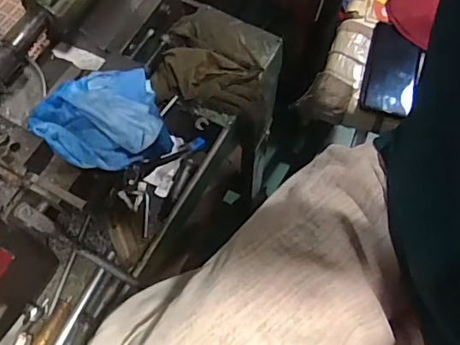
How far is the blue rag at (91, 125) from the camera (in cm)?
46.3
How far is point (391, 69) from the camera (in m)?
0.727
